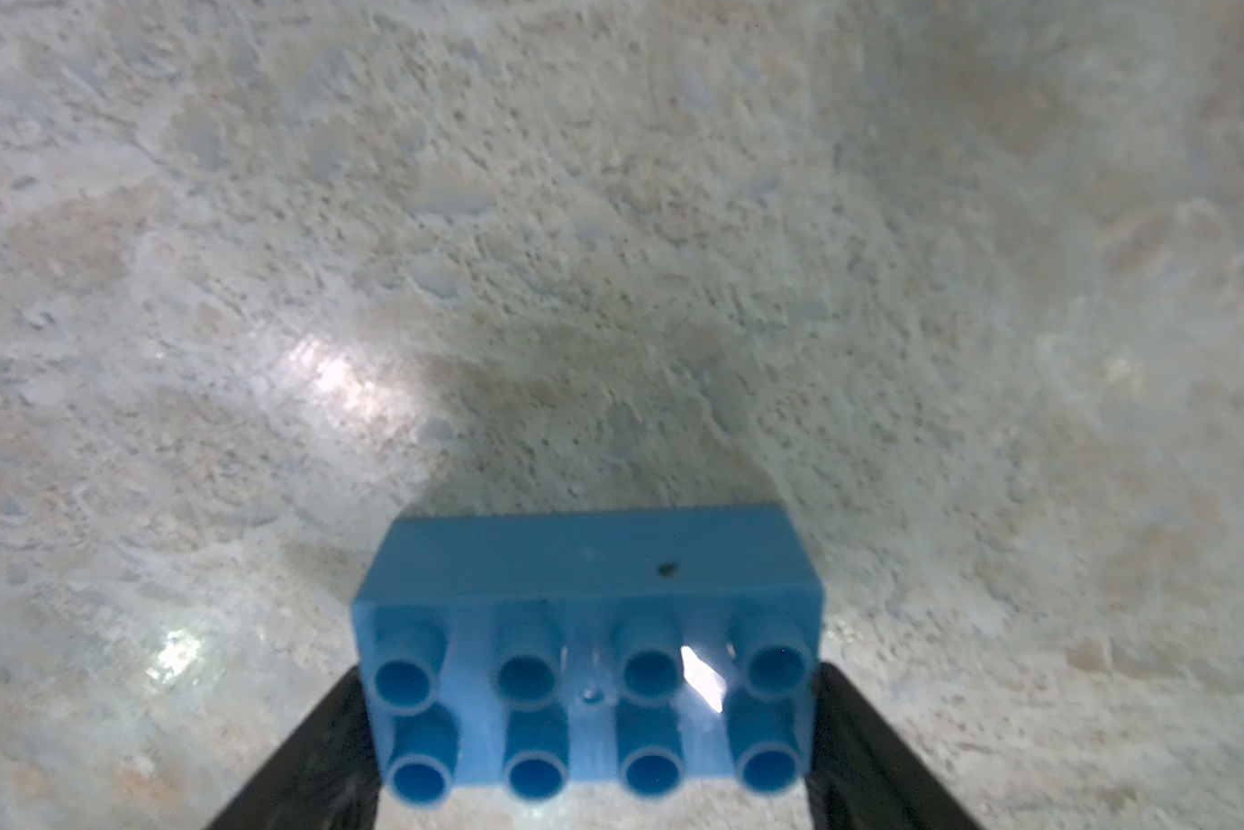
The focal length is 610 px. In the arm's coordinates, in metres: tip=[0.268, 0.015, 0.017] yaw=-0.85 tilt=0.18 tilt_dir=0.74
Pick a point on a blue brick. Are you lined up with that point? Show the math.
Blue brick: at (588, 661)
Going straight down, the gripper lands at: (591, 686)
Gap right in the image: about 0.000 m
Gap up in the image: about 0.015 m
Image right, in the arm's axes = (cos(yaw), sin(yaw)) = (cos(-0.85), sin(-0.85)) = (0.660, -0.751)
Image up, in the arm's axes = (-sin(yaw), cos(yaw)) = (0.751, 0.660)
Move = gap right * image right + gap up * image up = 0.000 * (0.660, -0.751) + 0.015 * (0.751, 0.660) = (0.011, 0.010) m
New position = tip + move = (0.268, 0.015) + (0.011, 0.010) = (0.279, 0.025) m
Distance to move = sqrt(0.011^2 + 0.010^2) = 0.015 m
Lined up (within 0.02 m)? 0.015 < 0.02, so yes
